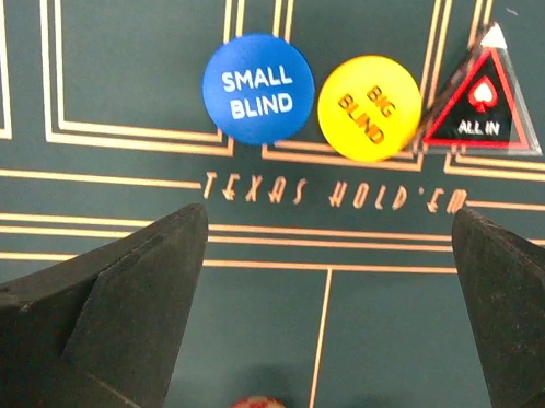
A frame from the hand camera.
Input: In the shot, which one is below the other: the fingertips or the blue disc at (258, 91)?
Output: the fingertips
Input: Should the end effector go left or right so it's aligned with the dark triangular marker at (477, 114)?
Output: right
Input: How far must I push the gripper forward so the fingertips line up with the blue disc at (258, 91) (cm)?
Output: 6.3
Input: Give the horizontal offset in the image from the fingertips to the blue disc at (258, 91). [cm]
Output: left 3.2
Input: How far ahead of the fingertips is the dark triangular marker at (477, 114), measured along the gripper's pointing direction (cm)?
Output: 6.8
